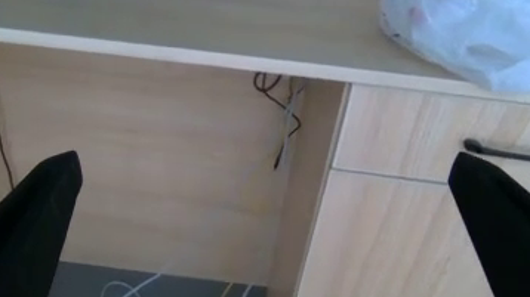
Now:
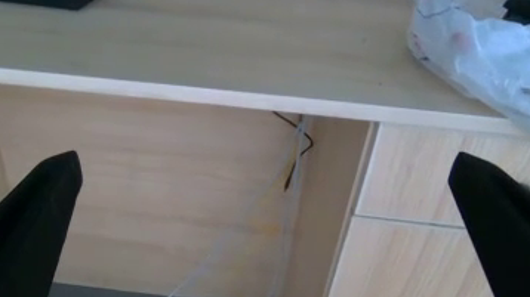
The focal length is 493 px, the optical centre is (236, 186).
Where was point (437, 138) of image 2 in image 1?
[401, 97]
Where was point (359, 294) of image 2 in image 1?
[336, 244]
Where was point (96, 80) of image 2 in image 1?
[113, 42]
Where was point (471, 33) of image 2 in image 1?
[422, 6]
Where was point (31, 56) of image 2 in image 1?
[56, 23]
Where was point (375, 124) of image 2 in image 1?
[349, 85]
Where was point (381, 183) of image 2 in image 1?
[355, 139]
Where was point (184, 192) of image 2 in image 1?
[180, 171]
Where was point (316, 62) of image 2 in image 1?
[300, 35]
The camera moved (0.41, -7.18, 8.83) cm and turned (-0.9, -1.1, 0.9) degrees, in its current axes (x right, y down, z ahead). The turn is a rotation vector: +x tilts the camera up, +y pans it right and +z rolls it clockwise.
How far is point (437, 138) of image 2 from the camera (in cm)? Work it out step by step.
Same point in image 1: (401, 97)
Lens distortion: small
Corrected for the turn = (401, 97) rotated by (0.9, 1.1, -0.9) degrees = (411, 86)
Parallax in y = 86 - 138 = -52 px
Pixels from centre = 86 - 186 = -100 px
Depth = (focal length * move down - pixels from centre * move ahead) / parallax = (493 * (-7.18) - (-100) * 8.83) / (-52) = (-3539.74 - (-883)) / (-52) = -2656.74 / (-52) = 51.1 cm
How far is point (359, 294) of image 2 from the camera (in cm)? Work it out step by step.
Same point in image 1: (336, 244)
Lens distortion: small
Corrected for the turn = (336, 244) rotated by (0.9, 1.1, -0.9) degrees = (347, 235)
Parallax in y = 235 - 294 = -59 px
Pixels from centre = 235 - 186 = 49 px
Depth = (focal length * move down - pixels from centre * move ahead) / parallax = (493 * (-7.18) - 49 * 8.83) / (-59) = (-3539.74 - 432.67) / (-59) = -3972.41 / (-59) = 67.3 cm
